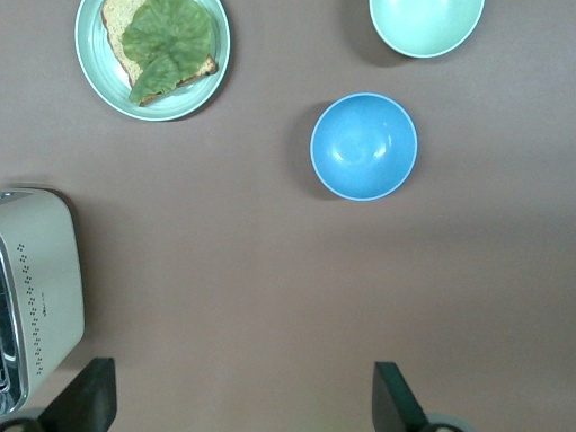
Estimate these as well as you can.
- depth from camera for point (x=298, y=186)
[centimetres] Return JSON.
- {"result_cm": 62.0}
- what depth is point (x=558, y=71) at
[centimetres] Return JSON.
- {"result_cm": 59.0}
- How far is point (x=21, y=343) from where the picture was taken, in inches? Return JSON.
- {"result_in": 19.1}
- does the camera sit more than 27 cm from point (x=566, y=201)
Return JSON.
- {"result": true}
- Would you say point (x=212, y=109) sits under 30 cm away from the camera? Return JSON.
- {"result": false}
